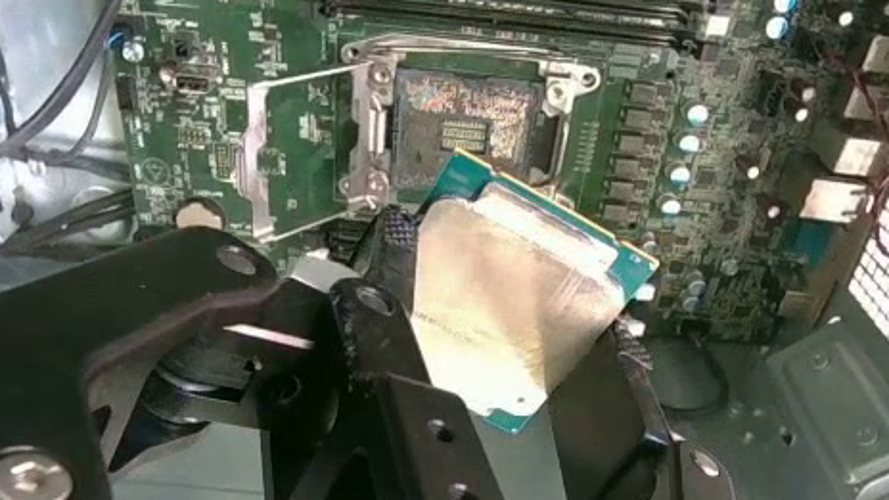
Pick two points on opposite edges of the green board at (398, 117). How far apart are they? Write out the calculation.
Physical size: about 27.6 cm
Opposite edges: (125, 117), (796, 117)
Size in pixels = 796 - 125 = 671 px
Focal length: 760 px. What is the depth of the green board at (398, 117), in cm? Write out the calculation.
Depth = focal length * physical size / size in pixels = 760 * 27.6 / 671 = 31.3 cm
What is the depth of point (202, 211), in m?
0.334
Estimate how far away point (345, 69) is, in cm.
29.7
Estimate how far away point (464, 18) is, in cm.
28.8
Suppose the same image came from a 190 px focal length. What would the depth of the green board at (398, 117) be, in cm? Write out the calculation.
Depth = focal length * physical size / size in pixels = 190 * 27.6 / 671 = 7.8 cm
